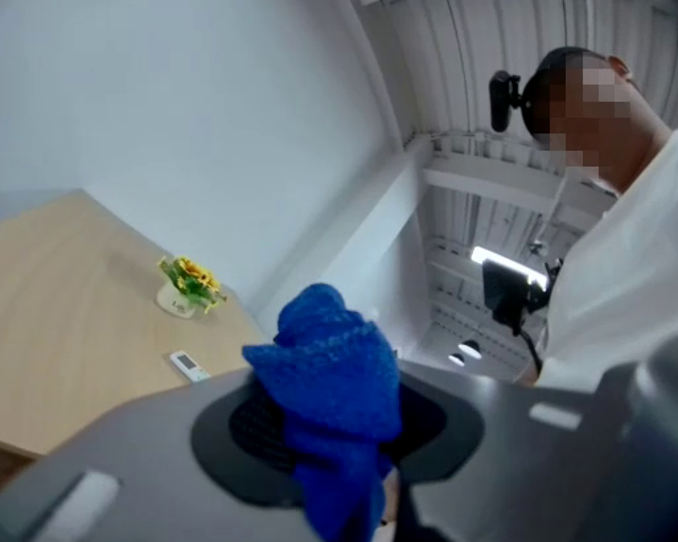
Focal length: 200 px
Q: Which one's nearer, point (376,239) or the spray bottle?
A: Spray bottle not found.
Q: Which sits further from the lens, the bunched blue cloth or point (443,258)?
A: point (443,258)
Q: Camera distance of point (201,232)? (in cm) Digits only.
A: 87
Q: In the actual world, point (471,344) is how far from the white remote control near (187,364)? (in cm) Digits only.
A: 474
